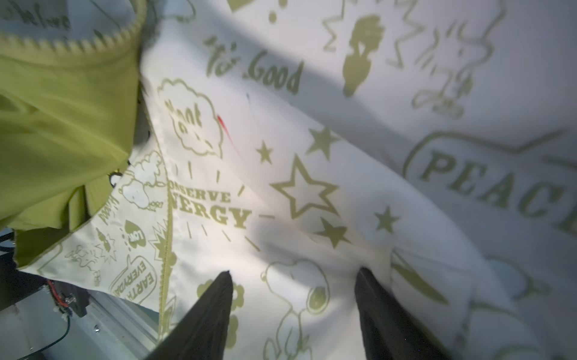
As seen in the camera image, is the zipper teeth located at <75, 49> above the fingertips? Yes.
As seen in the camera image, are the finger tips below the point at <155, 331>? No.
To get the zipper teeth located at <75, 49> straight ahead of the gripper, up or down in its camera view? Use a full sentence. For pointing at the zipper teeth located at <75, 49>, the required shift in the wrist image is up.
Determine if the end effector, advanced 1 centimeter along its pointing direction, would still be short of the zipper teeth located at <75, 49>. yes
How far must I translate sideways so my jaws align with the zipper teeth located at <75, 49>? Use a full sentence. The side-to-side move that centers the gripper on the zipper teeth located at <75, 49> is 8.8 centimeters to the left.
